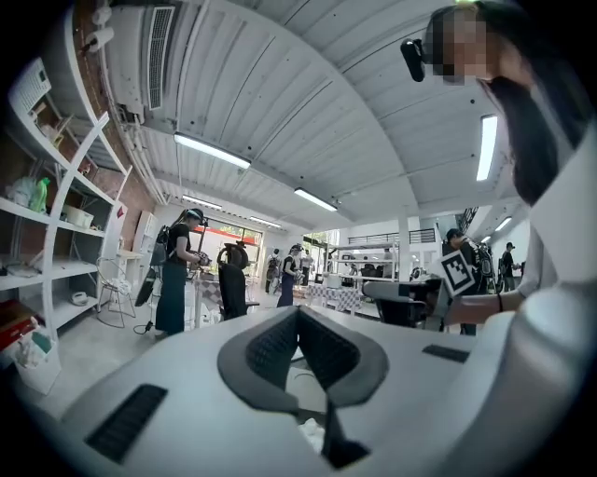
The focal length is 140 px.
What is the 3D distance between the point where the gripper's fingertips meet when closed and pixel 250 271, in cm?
523.7

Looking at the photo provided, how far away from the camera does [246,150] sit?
2132 millimetres

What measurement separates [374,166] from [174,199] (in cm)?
592.7

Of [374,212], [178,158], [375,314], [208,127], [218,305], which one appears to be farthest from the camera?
[374,212]

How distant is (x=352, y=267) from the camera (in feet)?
15.06

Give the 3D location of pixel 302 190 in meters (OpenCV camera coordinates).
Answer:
(0.097, -0.893, 2.570)

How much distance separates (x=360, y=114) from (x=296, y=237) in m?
4.22

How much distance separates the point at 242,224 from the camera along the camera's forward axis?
16.587 ft

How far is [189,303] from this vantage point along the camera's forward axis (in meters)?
2.31

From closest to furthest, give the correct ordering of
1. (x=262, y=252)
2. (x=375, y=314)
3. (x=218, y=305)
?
(x=218, y=305) → (x=375, y=314) → (x=262, y=252)

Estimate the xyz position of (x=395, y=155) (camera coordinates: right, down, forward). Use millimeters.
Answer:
(1375, -1158, 1561)

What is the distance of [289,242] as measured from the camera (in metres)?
5.27

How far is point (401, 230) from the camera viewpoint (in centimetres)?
309.7

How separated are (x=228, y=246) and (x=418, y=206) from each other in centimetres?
390.6

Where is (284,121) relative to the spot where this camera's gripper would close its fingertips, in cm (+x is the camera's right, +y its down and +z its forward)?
(-18.9, -161.6, 145.5)

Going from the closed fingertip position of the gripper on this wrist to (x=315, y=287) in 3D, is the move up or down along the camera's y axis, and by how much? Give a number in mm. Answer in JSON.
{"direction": "down", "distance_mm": 953}

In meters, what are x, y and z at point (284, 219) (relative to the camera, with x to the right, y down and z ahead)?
(-0.457, -0.622, 4.707)

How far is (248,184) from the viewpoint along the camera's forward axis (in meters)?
3.21

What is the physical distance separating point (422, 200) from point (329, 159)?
8.572 ft

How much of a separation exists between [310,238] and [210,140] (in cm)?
419.8

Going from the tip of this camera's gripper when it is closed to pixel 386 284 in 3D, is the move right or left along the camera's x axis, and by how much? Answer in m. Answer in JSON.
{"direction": "right", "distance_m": 0.137}

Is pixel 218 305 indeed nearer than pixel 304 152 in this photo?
Yes

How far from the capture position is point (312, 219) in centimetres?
483.8

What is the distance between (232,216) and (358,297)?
4817 millimetres

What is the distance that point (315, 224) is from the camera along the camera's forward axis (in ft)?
17.12

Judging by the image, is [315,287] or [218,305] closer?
[218,305]

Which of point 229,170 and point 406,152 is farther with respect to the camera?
point 229,170
